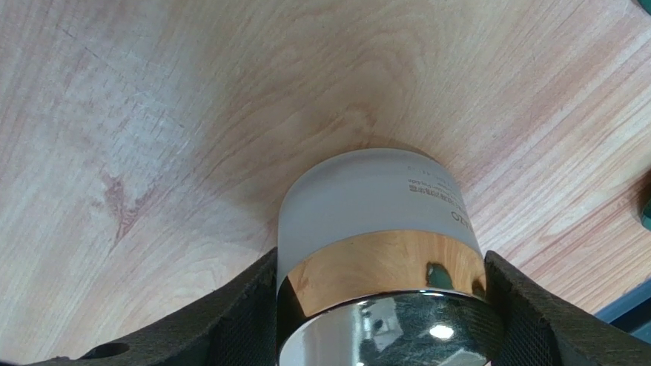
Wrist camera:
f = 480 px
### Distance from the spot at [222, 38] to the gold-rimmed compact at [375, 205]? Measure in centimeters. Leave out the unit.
5.1

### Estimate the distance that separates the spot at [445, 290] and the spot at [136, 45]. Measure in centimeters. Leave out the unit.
8.4

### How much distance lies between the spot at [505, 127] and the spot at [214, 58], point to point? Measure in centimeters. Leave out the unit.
7.8

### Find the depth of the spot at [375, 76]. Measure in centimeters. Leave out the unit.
11.7

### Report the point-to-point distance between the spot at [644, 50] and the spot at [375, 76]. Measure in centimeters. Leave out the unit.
7.2

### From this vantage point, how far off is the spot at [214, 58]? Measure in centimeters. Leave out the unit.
11.1

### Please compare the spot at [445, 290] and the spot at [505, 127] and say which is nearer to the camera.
spot at [445, 290]

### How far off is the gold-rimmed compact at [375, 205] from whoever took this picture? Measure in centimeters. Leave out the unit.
11.7

